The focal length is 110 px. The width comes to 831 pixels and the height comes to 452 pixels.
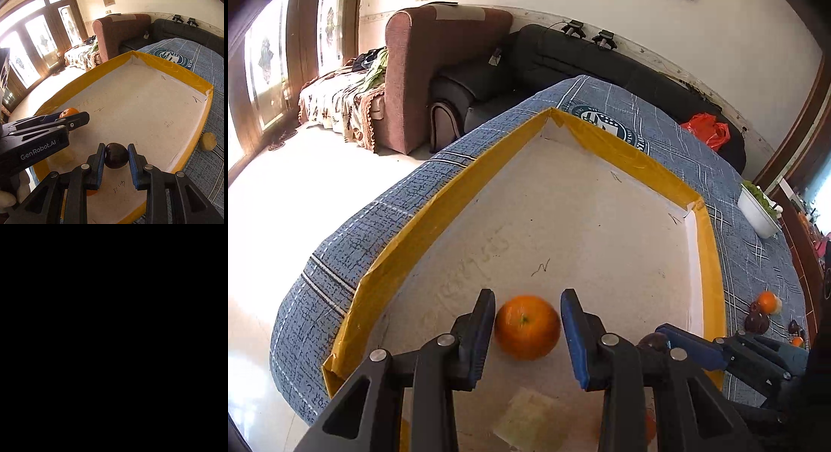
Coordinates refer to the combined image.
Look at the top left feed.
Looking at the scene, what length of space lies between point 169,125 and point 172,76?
0.13m

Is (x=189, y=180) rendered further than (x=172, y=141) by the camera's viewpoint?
No

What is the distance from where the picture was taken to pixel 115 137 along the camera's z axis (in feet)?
0.52

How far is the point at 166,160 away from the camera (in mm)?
120

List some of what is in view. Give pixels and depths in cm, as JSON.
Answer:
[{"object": "dark plum", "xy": [116, 157], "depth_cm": 10.4}]

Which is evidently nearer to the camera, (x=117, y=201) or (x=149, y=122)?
(x=117, y=201)

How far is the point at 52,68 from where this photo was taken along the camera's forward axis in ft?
8.07

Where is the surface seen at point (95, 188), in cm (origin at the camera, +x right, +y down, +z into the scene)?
(-1.2, 5.4, 6.1)

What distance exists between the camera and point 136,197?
9.7 centimetres

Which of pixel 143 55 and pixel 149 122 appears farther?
pixel 143 55

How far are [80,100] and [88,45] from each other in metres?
2.28

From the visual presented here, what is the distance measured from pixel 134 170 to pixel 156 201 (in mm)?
37

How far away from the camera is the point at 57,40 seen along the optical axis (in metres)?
2.10

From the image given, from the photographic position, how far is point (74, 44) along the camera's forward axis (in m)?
2.50

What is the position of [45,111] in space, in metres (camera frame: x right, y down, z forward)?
(-0.138, -0.003, 0.187)

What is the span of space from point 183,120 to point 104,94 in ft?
0.53

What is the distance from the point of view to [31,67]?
1994 mm

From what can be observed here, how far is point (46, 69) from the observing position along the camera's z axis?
2358 millimetres
